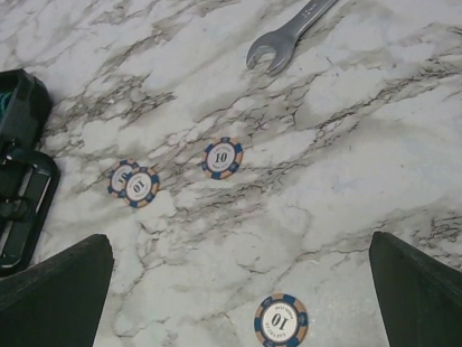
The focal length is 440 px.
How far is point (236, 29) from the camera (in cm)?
44.3
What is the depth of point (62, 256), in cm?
12.1
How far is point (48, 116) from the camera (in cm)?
53.0
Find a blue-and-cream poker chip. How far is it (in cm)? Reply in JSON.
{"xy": [281, 324], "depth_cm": 31.0}
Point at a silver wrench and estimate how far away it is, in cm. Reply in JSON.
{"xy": [279, 41], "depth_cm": 40.2}
